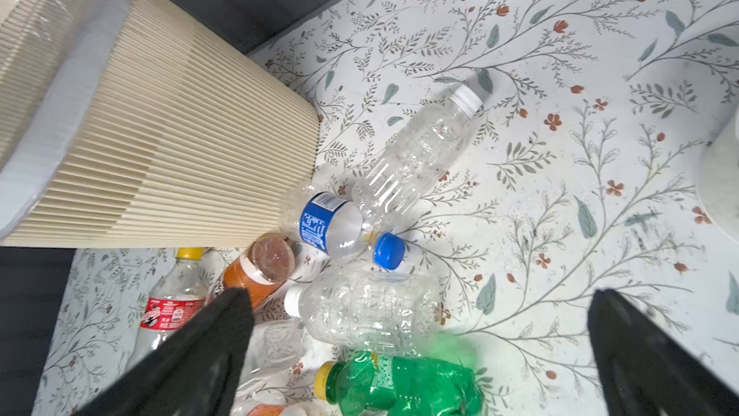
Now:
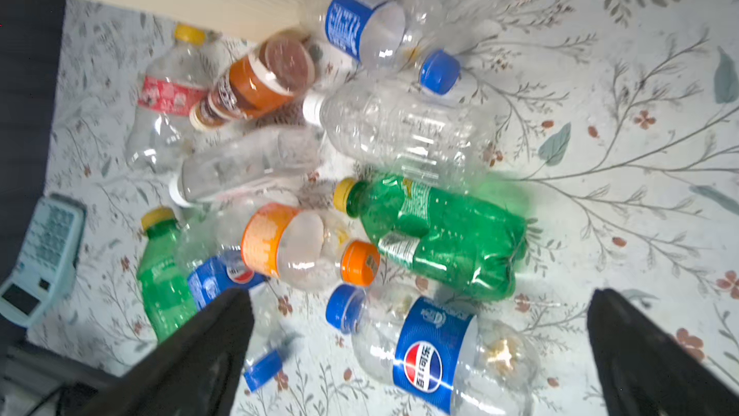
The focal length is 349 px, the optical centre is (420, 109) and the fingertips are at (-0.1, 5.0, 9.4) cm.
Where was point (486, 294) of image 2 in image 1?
out of view
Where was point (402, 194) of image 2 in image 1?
[372, 369]
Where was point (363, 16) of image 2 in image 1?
[326, 219]
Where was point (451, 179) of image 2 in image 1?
[404, 346]
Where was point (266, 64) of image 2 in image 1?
[253, 261]
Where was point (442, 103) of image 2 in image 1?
[395, 276]
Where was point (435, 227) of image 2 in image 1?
[400, 396]
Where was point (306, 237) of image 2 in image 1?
out of view
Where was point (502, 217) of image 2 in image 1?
[457, 372]
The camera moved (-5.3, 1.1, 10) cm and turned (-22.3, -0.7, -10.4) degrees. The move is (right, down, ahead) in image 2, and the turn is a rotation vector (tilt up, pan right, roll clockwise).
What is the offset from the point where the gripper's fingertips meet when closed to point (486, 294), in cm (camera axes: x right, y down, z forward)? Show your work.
Same point in image 1: out of view, so can't triangulate
Depth by eye ≈ 22.1 cm
Right of the camera ≈ 4.2 cm
Down from the camera ≈ 11.0 cm
Offset = (right, down, depth) - fingertips = (4.2, 11.0, 22.1) - (-0.1, 5.0, 9.4) = (4.3, 6.0, 12.7) cm
If I closed now, would that point be between the fingertips? no
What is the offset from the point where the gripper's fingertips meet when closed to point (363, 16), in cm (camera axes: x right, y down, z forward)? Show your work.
Same point in image 1: (326, 219)
Lens distortion: small, but non-square pixels can throw off triangulation
Depth by eye ≈ 27.2 cm
Right of the camera ≈ -4.4 cm
Down from the camera ≈ -6.8 cm
Offset = (right, down, depth) - fingertips = (-4.4, -6.8, 27.2) - (-0.1, 5.0, 9.4) = (-4.3, -11.8, 17.8) cm
If I closed now, would that point be between the fingertips? no
